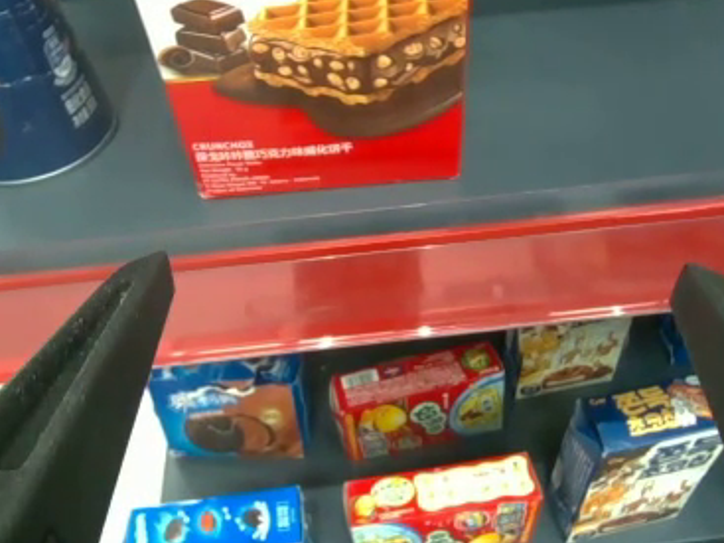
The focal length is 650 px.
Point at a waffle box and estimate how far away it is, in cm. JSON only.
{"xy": [446, 510], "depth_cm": 47.8}
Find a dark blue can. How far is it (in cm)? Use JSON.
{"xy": [0, 74], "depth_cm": 22.1}
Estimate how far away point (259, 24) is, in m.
0.186
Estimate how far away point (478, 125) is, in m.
0.249
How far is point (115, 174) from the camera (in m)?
0.249
